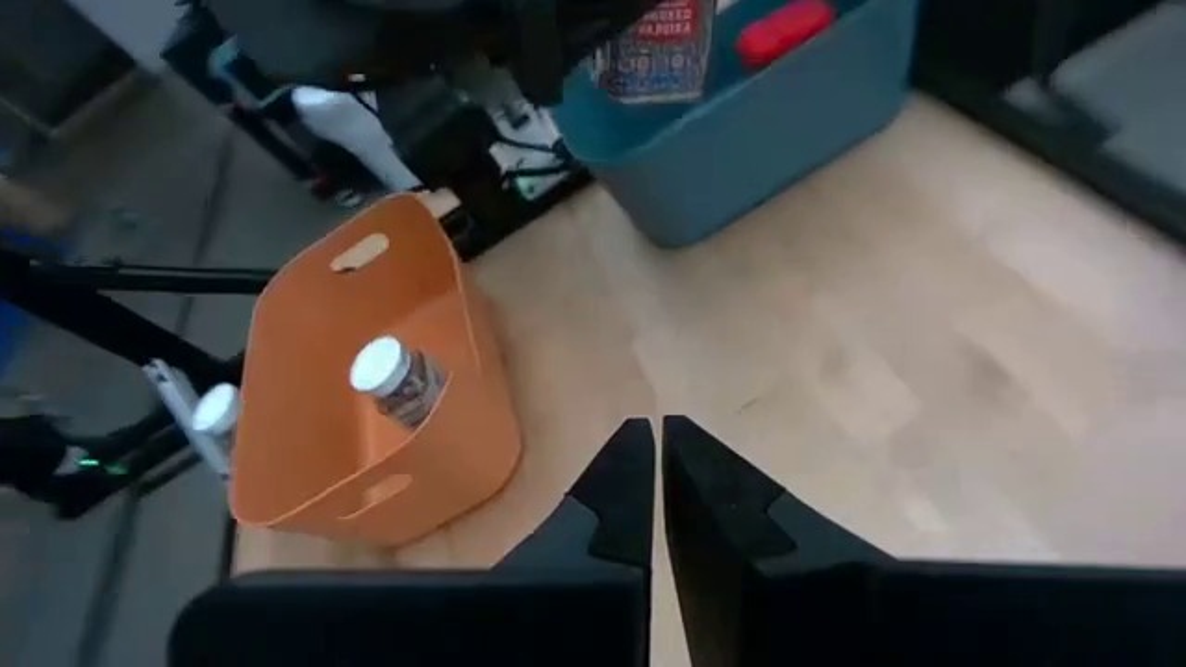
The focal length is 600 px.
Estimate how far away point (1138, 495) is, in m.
0.28
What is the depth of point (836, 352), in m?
0.39
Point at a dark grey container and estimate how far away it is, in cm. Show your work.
Position in the image: (690, 160)
Edges: (594, 174), (912, 37)
Apparent size = sqrt((912 - 594)^2 + (174 - 37)^2) = 346 px
True size ≈ 24.0 cm
Depth = focal length * true size / apparent size = 600 * 24.0 / 346 = 41.6 cm
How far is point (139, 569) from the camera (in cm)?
202.7
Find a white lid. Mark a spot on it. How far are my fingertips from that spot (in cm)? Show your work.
Where the fingertips would meet: at (653, 438), depth ≈ 10.9 cm
White lid: at (380, 367), depth ≈ 42.2 cm
Ahead = object depth - fingertip depth = 42.2 - 10.9 = 31.3 cm
Right of the fingertips ≈ -16.1 cm
Down from the fingertips ≈ 0.4 cm
Total distance = sqrt(ahead^2 + right^2 + down^2) = sqrt(31.3^2 + (-16.1)^2 + 0.4^2) = 35.2 cm
